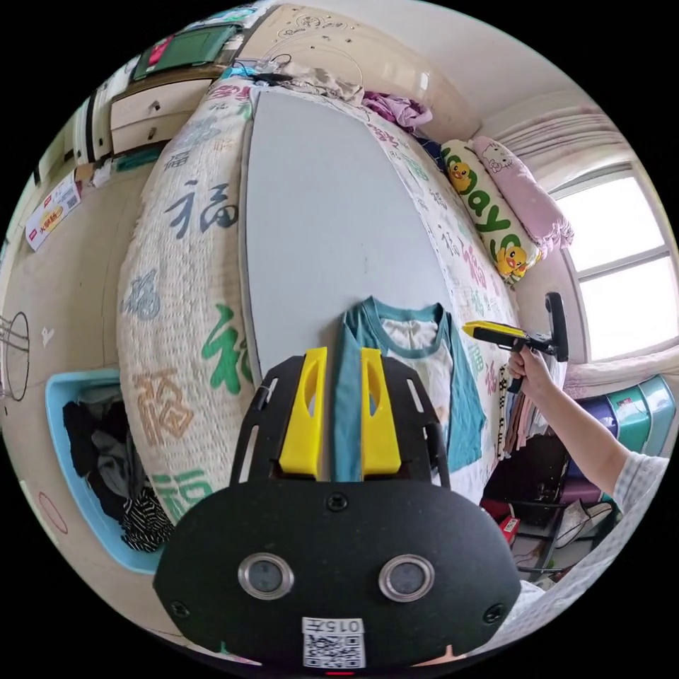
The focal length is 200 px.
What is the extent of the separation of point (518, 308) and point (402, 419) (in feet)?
5.280

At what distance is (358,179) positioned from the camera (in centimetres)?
33.1

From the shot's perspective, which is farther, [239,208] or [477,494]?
[477,494]

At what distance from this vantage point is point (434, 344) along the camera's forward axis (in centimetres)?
32.4

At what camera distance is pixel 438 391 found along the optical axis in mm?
317

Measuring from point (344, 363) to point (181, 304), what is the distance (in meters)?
0.195

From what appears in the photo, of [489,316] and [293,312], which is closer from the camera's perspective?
[293,312]

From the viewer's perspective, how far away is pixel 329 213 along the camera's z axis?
266 mm

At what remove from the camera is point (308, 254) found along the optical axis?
0.767 feet

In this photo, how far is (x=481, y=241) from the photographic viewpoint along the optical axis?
814mm

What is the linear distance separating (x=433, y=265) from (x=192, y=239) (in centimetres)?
45.4

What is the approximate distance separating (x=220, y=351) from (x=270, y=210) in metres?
0.189

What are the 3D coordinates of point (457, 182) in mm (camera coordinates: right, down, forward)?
(654, -928, 779)

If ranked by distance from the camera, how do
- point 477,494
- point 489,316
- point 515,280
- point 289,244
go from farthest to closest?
point 515,280 → point 489,316 → point 477,494 → point 289,244

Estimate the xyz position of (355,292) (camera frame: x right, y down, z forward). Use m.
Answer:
(0.018, -0.072, 0.261)

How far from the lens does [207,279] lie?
0.183m

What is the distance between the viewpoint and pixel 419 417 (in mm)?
76

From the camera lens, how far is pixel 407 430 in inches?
2.82

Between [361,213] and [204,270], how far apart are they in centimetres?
27.1

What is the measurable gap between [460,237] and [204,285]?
0.804m

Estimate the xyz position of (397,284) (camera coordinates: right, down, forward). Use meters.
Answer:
(0.091, -0.102, 0.313)

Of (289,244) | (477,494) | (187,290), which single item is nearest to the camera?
(187,290)

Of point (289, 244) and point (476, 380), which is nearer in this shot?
point (289, 244)
